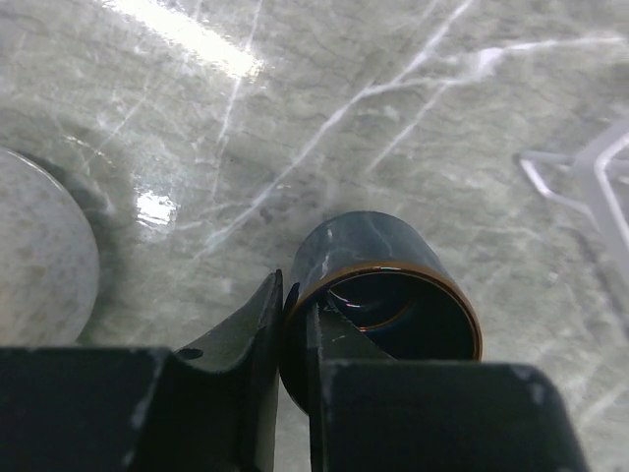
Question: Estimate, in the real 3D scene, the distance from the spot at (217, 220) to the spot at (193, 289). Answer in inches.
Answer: about 1.5in

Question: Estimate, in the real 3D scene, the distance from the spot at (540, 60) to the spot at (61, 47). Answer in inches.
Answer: about 8.8in

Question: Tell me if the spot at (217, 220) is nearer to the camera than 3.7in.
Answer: no

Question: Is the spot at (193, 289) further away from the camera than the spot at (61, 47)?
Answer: yes

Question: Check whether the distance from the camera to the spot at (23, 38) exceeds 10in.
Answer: no

